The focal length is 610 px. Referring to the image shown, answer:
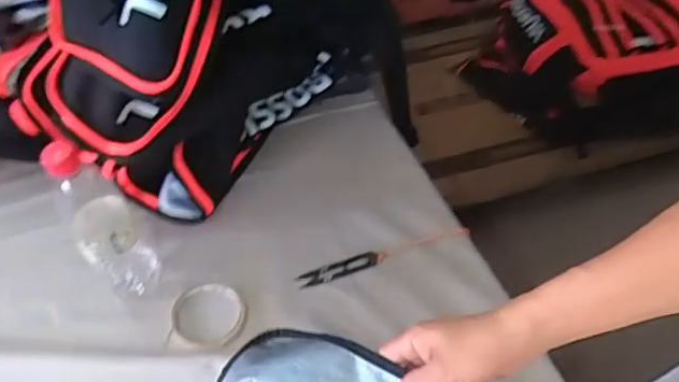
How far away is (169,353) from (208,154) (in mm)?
233

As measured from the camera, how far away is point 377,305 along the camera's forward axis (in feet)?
2.27

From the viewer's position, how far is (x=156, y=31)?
0.54 meters

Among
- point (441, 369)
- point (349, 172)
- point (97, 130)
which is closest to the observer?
point (441, 369)

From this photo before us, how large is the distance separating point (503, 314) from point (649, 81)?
1284 mm

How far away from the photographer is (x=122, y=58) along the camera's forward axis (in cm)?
55.6

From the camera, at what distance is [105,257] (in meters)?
0.63

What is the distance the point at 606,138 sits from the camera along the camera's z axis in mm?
1662

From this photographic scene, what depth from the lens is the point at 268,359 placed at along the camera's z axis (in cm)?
54.7

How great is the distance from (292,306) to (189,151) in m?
0.21

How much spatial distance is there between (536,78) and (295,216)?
107.9cm

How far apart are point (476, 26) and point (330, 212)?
130.3 centimetres

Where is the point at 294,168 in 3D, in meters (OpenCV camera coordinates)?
(-0.061, -0.027, 0.815)

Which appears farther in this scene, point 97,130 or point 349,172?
point 349,172

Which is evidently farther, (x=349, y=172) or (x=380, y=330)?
(x=349, y=172)

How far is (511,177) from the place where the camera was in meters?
1.58

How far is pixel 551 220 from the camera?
154.2 cm

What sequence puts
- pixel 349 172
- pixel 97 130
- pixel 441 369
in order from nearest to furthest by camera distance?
pixel 441 369 < pixel 97 130 < pixel 349 172

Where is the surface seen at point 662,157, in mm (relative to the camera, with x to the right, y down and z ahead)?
(824, -79, 1616)

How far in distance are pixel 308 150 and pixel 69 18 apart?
0.35m

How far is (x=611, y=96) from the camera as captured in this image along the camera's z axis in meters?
1.58

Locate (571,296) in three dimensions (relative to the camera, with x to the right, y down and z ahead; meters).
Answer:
(0.181, 0.084, 0.479)
